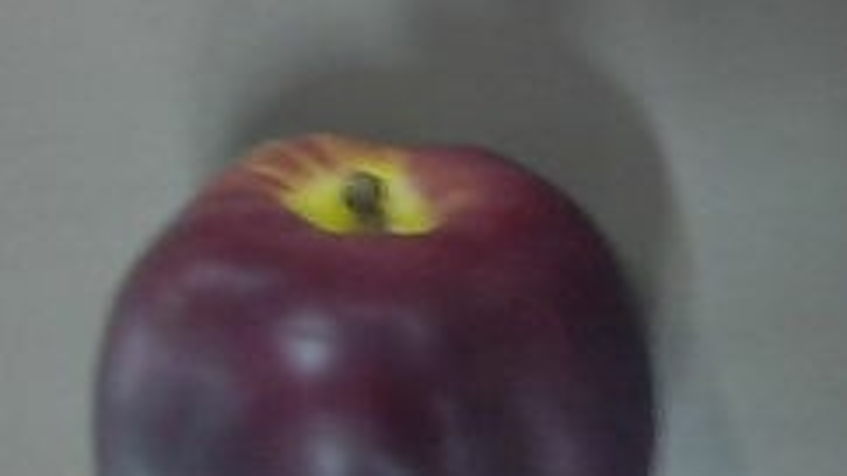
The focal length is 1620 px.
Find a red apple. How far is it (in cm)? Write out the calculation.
Position in the image: (379, 397)
Opposite edges: (96, 455), (652, 455)
Size in pixels = 652 − 96 = 556 px
True size ≈ 7.8 cm
Depth = focal length × true size / size in pixels = 1620 × 7.8 / 556 = 22.7 cm
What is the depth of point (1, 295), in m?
0.275
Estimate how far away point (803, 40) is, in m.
0.257
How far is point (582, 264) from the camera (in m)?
0.238
